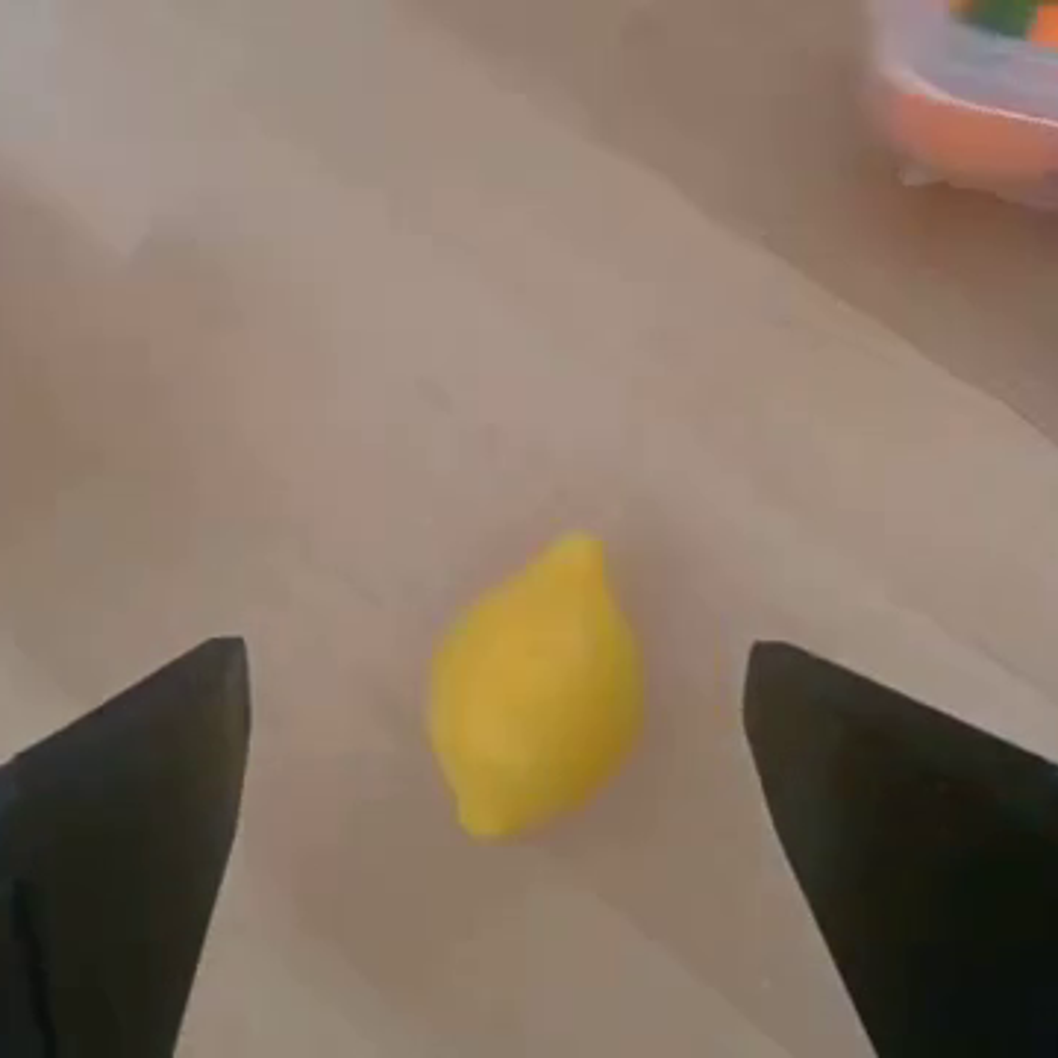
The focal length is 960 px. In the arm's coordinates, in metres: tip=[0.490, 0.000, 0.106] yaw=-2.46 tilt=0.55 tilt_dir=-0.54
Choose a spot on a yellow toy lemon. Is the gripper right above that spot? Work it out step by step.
Yellow toy lemon: at (533, 718)
Going straight down, the gripper lands at: (565, 677)
Error right in the picture ≈ -0.006 m
Error up in the picture ≈ -0.008 m
Picture right, in the arm's axes = (cos(yaw), sin(yaw)) = (cos(-2.46), sin(-2.46)) = (-0.777, -0.630)
Picture up, in the arm's axes = (-sin(yaw), cos(yaw)) = (0.630, -0.777)
Move = error right × picture right + error up × picture up = -0.006 × (-0.777, -0.630) + (-0.008) × (0.630, -0.777) = (0.000, 0.010) m
Goal = tip + move = (0.490, 0.000) + (0.000, 0.010) = (0.490, 0.010) m
Length of the move = √(0.000² + 0.010²) = 0.010 m
Lined up (within 0.02 m)? 0.010 < 0.02, so yes
